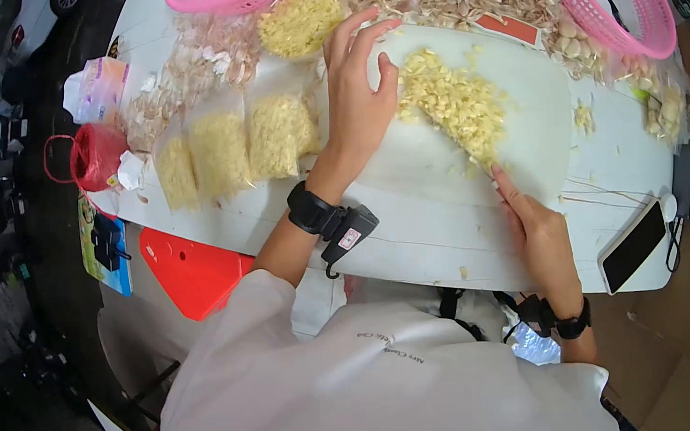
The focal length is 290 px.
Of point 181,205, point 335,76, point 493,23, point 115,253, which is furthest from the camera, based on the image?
point 115,253

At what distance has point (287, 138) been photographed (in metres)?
0.295

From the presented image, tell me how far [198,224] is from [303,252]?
0.587 feet

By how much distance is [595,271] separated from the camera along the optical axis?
292 mm

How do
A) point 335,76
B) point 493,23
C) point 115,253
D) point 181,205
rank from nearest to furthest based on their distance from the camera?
1. point 335,76
2. point 493,23
3. point 181,205
4. point 115,253

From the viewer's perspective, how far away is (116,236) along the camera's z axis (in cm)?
75.0

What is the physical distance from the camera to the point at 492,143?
29.1cm

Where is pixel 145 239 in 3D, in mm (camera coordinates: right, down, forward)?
(-572, 75, 674)

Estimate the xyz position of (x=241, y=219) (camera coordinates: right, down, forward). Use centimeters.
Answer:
(-13.8, 0.7, 36.7)

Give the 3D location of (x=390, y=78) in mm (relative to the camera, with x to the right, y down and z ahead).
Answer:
(39, -123, 235)

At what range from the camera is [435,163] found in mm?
308

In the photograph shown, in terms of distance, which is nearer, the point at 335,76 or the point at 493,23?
the point at 335,76

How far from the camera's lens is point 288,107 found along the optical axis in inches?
11.73

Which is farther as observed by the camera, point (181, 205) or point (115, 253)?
point (115, 253)

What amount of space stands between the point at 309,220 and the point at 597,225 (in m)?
0.384

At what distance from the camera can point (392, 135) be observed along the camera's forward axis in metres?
0.312

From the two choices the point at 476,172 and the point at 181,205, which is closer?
the point at 476,172

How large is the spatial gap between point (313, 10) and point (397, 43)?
106 millimetres

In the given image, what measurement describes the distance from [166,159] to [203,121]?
0.077 metres

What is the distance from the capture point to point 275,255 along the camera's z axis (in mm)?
312

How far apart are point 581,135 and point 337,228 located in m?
0.338

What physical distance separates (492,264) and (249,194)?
318mm

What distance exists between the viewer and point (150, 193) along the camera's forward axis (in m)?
0.387
